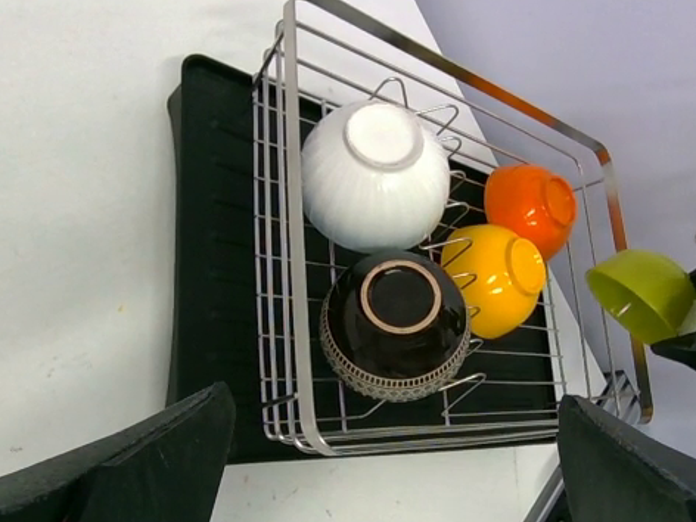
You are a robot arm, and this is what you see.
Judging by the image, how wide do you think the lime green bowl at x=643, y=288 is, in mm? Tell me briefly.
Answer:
Maybe 70 millimeters.
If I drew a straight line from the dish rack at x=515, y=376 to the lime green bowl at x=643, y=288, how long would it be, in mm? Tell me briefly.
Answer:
I get 168 millimeters.
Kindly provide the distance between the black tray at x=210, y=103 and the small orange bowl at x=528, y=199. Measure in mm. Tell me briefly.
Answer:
Roughly 307 millimeters.
